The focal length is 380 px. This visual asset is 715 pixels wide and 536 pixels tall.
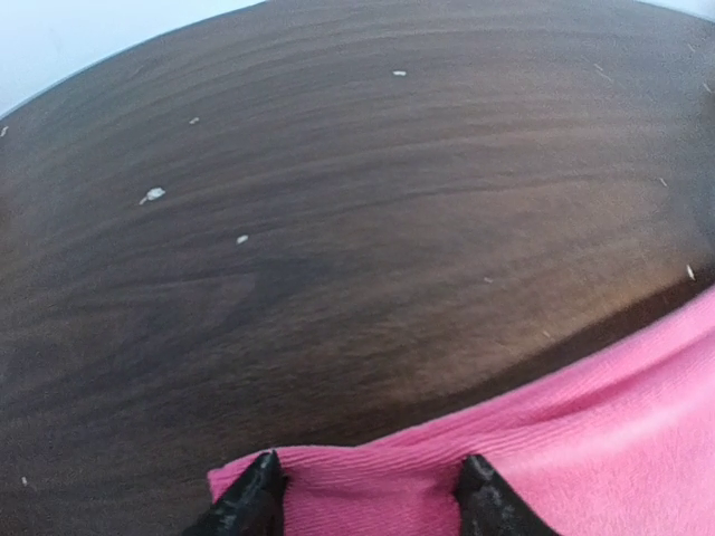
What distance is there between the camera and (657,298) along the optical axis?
0.416 feet

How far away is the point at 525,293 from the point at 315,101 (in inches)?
5.22

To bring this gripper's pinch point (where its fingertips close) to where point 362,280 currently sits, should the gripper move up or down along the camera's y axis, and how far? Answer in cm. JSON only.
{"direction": "up", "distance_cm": 5.3}

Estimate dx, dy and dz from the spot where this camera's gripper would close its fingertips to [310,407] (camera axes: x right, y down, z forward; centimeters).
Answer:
(-1.9, -1.2, 2.1)

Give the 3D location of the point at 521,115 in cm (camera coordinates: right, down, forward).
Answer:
(7.8, -8.3, 16.8)

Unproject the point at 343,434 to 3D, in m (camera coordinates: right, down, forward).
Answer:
(-0.007, 0.048, 0.110)

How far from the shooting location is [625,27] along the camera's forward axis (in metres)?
0.229

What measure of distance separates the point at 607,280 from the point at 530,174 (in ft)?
0.187

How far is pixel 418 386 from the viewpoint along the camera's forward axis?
0.382 ft

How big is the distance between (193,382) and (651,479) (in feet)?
0.526

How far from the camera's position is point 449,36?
19.9 cm

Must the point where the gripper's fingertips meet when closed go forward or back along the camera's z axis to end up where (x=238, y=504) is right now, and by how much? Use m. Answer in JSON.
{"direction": "back", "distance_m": 0.027}

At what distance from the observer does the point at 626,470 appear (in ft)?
0.297

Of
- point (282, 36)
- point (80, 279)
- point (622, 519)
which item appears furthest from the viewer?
point (282, 36)

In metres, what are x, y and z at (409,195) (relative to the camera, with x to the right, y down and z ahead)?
(0.017, -0.033, 0.147)

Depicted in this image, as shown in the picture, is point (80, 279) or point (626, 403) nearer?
point (626, 403)

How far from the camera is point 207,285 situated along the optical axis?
132mm

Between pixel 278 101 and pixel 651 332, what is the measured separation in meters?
0.195

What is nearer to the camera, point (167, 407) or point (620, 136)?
point (167, 407)

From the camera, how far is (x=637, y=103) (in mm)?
180

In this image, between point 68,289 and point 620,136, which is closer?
point 68,289

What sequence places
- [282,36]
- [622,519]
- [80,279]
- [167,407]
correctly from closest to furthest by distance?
[622,519] < [167,407] < [80,279] < [282,36]

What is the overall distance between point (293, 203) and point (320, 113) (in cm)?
5.5

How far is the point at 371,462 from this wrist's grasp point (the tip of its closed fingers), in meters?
0.004

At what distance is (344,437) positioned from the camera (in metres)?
0.110

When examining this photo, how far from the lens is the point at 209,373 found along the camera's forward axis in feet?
0.389

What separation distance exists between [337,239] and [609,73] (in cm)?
22.2
